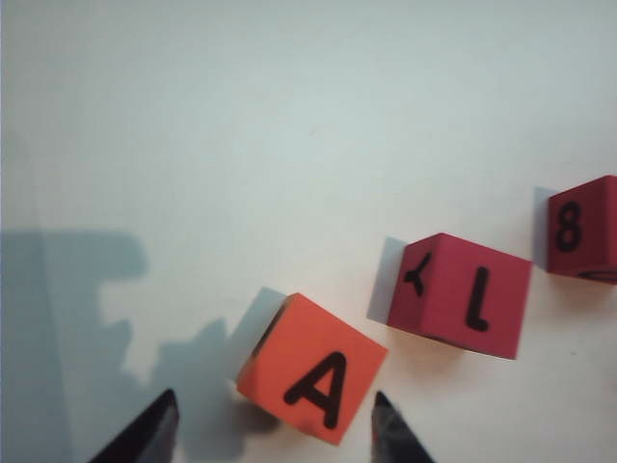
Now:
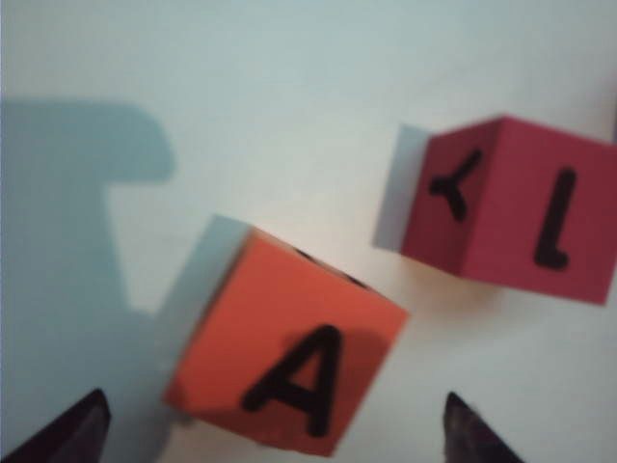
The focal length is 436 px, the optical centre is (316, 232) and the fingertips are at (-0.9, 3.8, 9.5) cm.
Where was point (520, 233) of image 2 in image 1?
[455, 306]
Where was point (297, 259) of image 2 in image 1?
[321, 309]
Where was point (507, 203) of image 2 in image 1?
[446, 286]
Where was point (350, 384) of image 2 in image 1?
[351, 395]
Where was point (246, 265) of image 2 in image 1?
[290, 310]
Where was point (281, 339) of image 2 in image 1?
[309, 358]
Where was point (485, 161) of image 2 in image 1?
[432, 259]
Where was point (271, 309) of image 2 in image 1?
[305, 338]
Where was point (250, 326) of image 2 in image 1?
[292, 348]
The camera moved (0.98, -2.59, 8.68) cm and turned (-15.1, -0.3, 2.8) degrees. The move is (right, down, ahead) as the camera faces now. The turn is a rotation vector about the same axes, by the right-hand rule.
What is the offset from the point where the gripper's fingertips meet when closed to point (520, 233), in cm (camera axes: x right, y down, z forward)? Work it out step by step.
Match in image 1: (455, 306)
Lens distortion: small
Corrected for the turn = (455, 306) rotated by (15.1, 0.3, -2.8) degrees = (457, 183)
Disparity in x = 457 − 520 = -63 px
Pixels from centre = 457 − 316 = 141 px
Depth = (focal length × move right − pixels from centre × move ahead) ÷ disparity = (436 × 0.98 − 141 × 8.68) ÷ (-63) = (427.28 − 1223.88) ÷ (-63) = -796.6 ÷ (-63) = 12.6 cm
Right of the camera = (x − centre x) × depth ÷ focal length = (520 − 316) × 12.6 ÷ 436 = 5.9 cm
Down from the camera = (y − centre y) × depth ÷ focal length = (233 − 232) × 12.6 ÷ 436 = 0.0 cm
From the fingertips = (right, down, depth) − fingertips = (5.9, 0.0, 12.6) − (-0.9, 3.8, 9.5) = (6.8, -3.8, 3.1) cm
Between the fingers? no
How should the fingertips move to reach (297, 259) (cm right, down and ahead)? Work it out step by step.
Match in image 1: (321, 309)
Lens distortion: small
Corrected for the turn = (321, 309) rotated by (15.1, 0.3, -2.8) degrees = (324, 193)
Disparity in y = 193 − 259 = -66 px
Pixels from centre = 193 − 232 = -39 px
Depth = (focal length × move down − pixels from centre × move ahead) ÷ disparity = (436 × (-2.59) − (-39) × 8.68) ÷ (-66) = (-1129.24 − (-338.52)) ÷ (-66) = -790.72 ÷ (-66) = 12.0 cm
Right of the camera = (x − centre x) × depth ÷ focal length = (297 − 316) × 12.0 ÷ 436 = -0.5 cm
Down from the camera = (y − centre y) × depth ÷ focal length = (259 − 232) × 12.0 ÷ 436 = 0.7 cm
From the fingertips = (right, down, depth) − fingertips = (-0.5, 0.7, 12.0) − (-0.9, 3.8, 9.5) = (0.4, -3.1, 2.5) cm
Between the fingers? no
